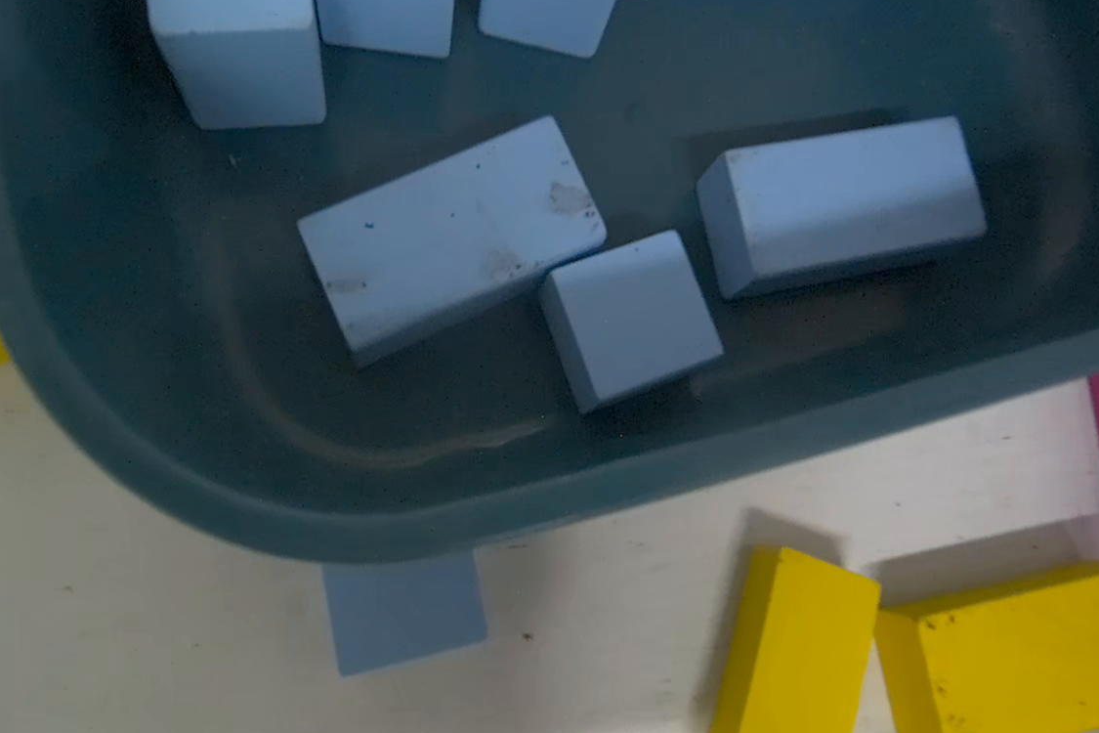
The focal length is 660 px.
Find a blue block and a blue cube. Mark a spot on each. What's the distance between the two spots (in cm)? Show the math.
Blue block: at (838, 205), depth ~ 14.9 cm
Blue cube: at (623, 303), depth ~ 14.0 cm
Offset in the image plane ~ 5.6 cm
Depth offset = 14.9 - 14.0 = 0.9 cm
Distance = sqrt(offset in the image plane**2 + depth offset**2) = sqrt(5.6**2 + 0.9**2) = 5.7 cm
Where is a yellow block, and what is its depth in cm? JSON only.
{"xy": [1014, 665], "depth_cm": 14.2}
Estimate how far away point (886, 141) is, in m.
0.152
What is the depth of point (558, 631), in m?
0.147
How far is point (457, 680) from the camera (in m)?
0.143
